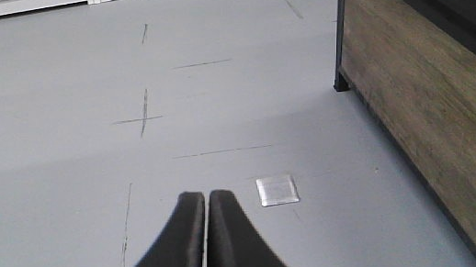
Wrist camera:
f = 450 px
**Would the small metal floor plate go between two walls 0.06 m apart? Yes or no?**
No

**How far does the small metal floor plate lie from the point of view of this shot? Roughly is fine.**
1.4 m

